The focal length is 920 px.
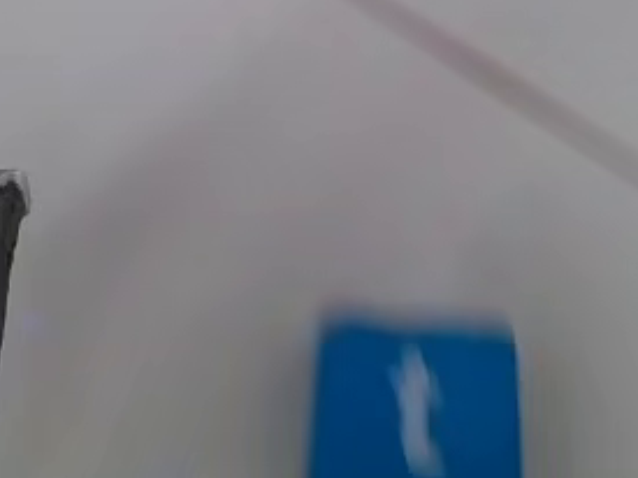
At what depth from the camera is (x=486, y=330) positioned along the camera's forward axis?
0.443 feet

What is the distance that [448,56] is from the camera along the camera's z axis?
17.6 cm

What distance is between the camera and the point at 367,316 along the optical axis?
0.461ft

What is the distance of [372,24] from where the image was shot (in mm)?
180

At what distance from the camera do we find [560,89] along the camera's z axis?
0.174 meters

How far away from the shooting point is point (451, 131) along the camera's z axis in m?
0.167

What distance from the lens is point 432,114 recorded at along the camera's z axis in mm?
169
